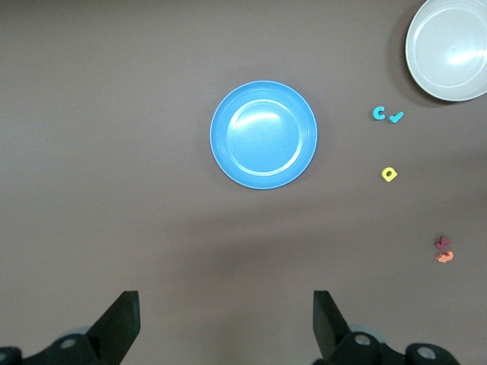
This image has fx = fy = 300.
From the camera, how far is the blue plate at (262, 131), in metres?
0.559 m or so.
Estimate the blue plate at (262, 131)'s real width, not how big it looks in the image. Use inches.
7.8 in, roughly.
